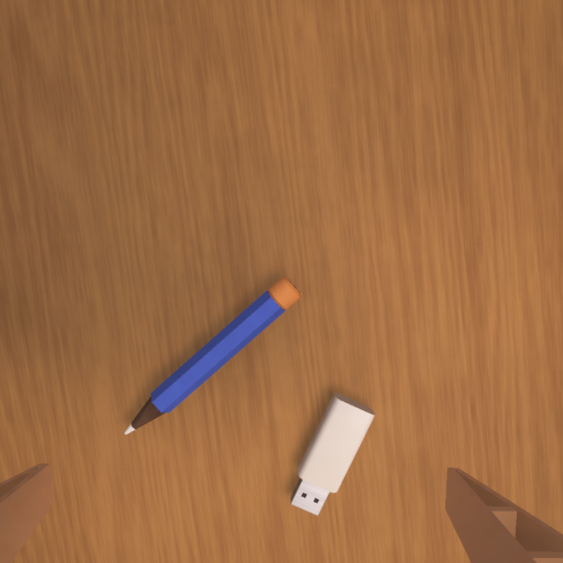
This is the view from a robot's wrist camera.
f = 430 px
1. Tell me how far into the scene the spot at (477, 415) sits, measured from the camera. In centimeters, please. Tell me briefly.
About 17.3 centimeters from the camera.
2. How much is the distance from the pencil at (217, 351) to the spot at (493, 0) in centimeters? Tell me briefly.
Approximately 16.5 centimeters.
3. Find the distance between the spot at (367, 300) and the USB stick at (331, 451). In centimeters, please. Tell me briefly.
6.0 centimeters or so.
4. What's the z-distance of the USB stick at (331, 451) from the camera in centimeters? Tell me briefly.
Roughly 16.7 centimeters.
5. distance from the spot at (529, 178) to the spot at (477, 415) in centimeters? Tell me briefly.
9.5 centimeters or so.
